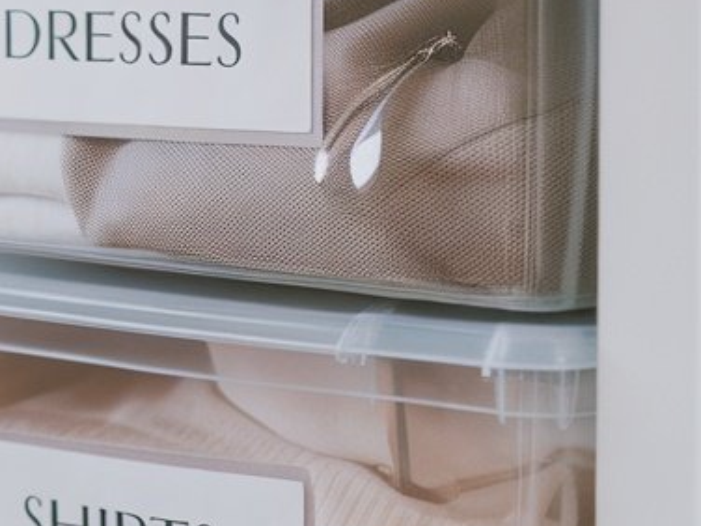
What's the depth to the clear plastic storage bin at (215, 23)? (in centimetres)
138 cm
